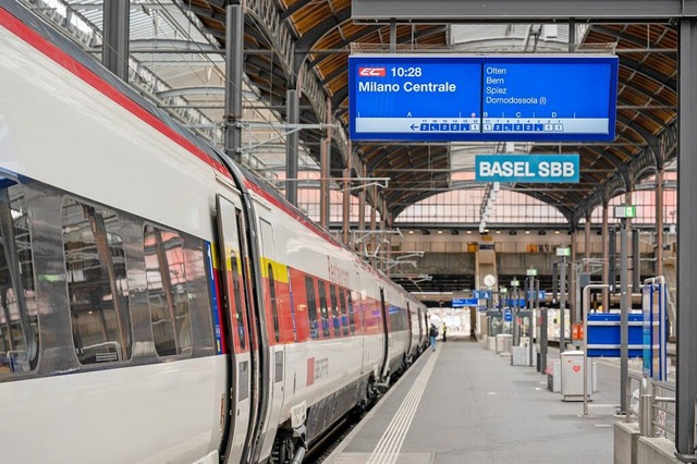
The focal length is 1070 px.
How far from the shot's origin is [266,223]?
438 inches

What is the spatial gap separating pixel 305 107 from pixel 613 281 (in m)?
12.6

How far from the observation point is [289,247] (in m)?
12.8

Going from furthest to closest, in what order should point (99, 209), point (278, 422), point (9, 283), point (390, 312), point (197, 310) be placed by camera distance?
point (390, 312) → point (278, 422) → point (197, 310) → point (99, 209) → point (9, 283)

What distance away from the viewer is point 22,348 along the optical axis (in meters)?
4.82

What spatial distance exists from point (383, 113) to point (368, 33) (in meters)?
22.3

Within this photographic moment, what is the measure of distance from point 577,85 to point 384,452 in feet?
19.3

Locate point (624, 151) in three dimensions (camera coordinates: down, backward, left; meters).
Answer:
(-4.52, -60.66, -15.60)

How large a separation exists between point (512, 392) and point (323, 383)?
14.8 meters

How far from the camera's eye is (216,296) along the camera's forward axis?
8.65 m

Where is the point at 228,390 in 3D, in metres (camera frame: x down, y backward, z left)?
(1.29, -8.77, 0.98)

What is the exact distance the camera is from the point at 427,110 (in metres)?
15.2

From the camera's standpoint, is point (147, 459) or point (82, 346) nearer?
point (82, 346)

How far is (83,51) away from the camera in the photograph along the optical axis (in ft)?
21.9

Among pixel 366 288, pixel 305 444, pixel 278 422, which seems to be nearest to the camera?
pixel 278 422

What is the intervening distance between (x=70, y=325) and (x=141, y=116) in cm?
211

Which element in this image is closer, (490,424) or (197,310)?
(197,310)

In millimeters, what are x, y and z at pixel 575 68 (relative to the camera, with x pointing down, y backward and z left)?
(-2241, -14680, -3105)

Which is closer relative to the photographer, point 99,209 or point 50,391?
point 50,391

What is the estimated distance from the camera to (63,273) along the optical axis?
5.43 metres

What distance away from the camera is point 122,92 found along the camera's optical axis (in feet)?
22.9

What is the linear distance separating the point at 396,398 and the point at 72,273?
71.8 feet

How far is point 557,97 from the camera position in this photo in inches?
584
